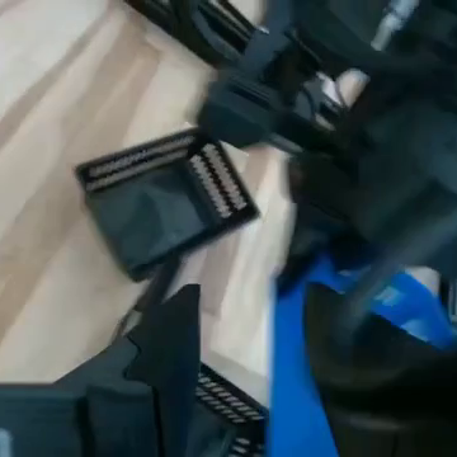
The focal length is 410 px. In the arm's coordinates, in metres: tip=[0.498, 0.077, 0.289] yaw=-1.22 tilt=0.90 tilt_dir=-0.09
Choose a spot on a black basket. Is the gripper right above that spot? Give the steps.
Black basket: at (166, 197)
Where the gripper would land: (61, 378)
Error right in the image: about 0.077 m
Error up in the image: about 0.185 m
Image right, in the arm's axes = (cos(yaw), sin(yaw)) = (cos(-1.22), sin(-1.22)) = (0.344, -0.939)
Image up, in the arm's axes = (-sin(yaw), cos(yaw)) = (0.939, 0.344)
Move = error right * image right + error up * image up = 0.077 * (0.344, -0.939) + 0.185 * (0.939, 0.344) = (0.200, -0.009) m
Target = tip + move = (0.498, 0.077) + (0.200, -0.009) = (0.698, 0.068) m
Distance to move = sqrt(0.200^2 + (-0.009)^2) = 0.200 m
Lined up (within 0.02 m)? 0.200 >= 0.02, so no
